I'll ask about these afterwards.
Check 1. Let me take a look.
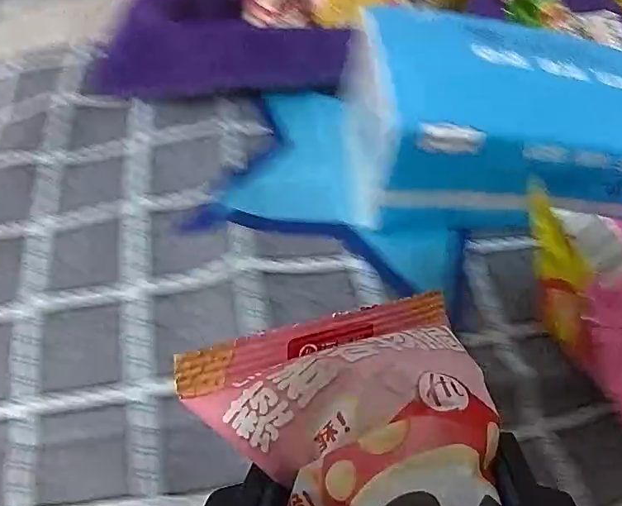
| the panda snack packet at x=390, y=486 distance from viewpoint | 81 millimetres. |
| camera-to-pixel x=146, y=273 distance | 177 millimetres. |
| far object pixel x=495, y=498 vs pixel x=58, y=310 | Pixel x=58, y=310. |
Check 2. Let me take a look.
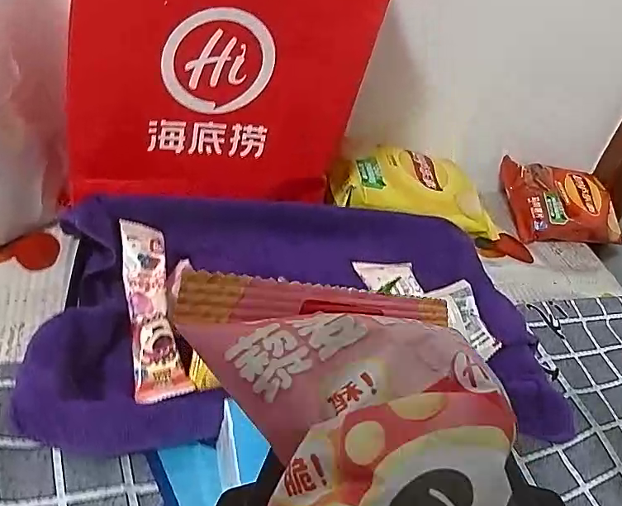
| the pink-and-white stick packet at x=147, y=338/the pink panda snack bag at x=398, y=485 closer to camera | The pink panda snack bag. |
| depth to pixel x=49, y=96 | 390 millimetres. |
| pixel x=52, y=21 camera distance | 368 millimetres. |
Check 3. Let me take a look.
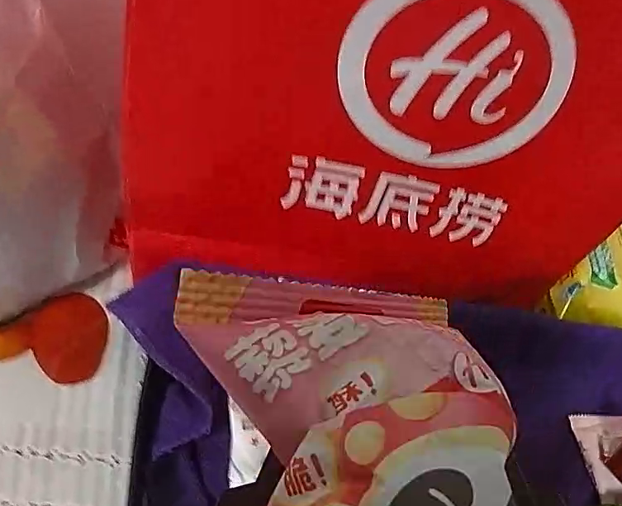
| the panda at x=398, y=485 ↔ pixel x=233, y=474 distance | 112 millimetres. |
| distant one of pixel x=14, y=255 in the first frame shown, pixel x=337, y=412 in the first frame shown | Pixel x=14, y=255 in the first frame shown. |
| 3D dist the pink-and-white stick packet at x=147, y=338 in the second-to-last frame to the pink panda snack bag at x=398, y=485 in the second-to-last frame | 260 millimetres. |
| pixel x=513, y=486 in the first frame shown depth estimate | 83 millimetres. |
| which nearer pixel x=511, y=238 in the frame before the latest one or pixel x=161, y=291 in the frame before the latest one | Pixel x=161, y=291 in the frame before the latest one. |
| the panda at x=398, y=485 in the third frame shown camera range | 73 millimetres. |
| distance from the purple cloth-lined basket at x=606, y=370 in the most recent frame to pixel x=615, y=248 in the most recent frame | 89 millimetres. |
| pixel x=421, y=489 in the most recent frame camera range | 73 millimetres. |
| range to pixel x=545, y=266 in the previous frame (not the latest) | 528 millimetres. |
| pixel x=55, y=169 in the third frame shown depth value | 198 millimetres. |
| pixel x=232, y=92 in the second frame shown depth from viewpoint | 371 millimetres. |
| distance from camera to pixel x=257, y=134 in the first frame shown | 224 millimetres. |
